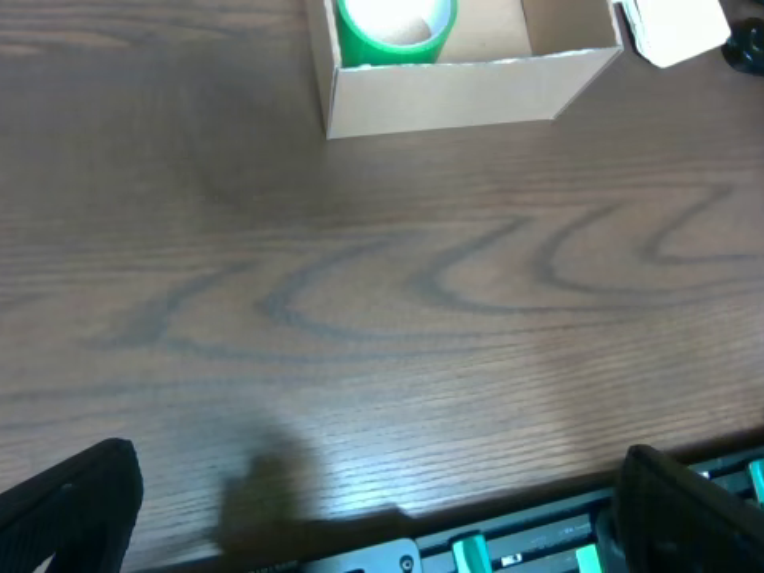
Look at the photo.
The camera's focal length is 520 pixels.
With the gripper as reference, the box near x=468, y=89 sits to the right.
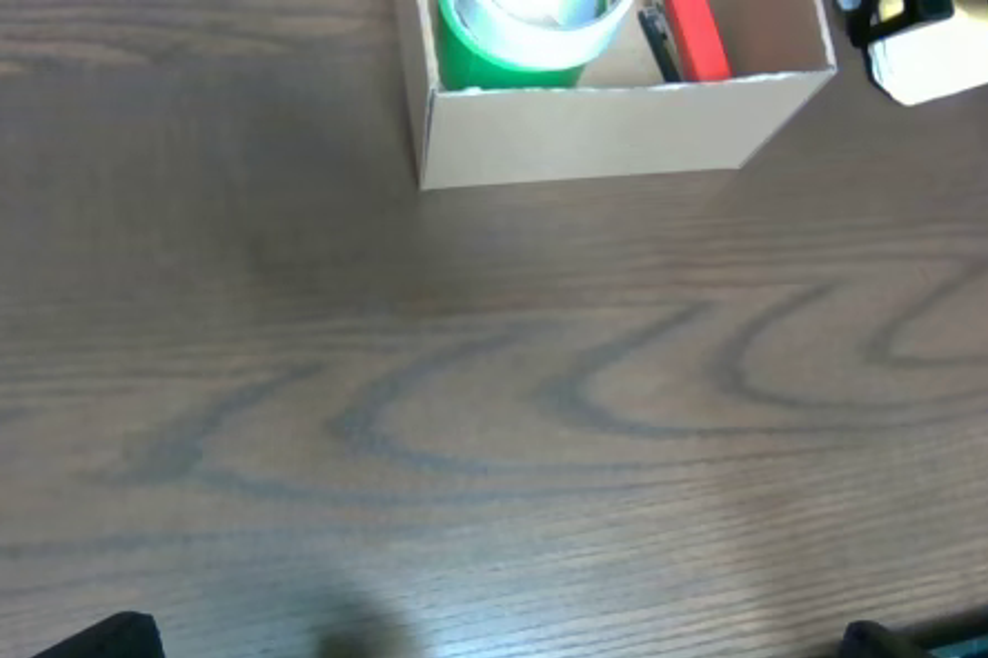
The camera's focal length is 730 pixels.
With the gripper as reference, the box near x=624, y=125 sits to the right.
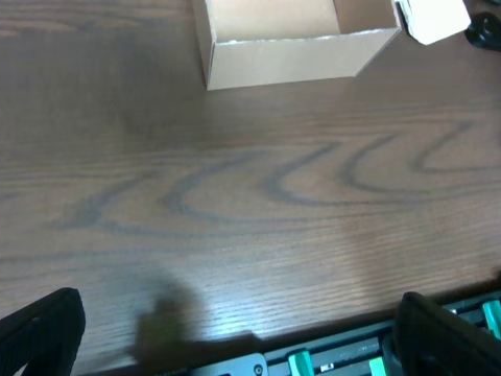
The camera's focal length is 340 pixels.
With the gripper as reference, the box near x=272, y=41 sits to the right.
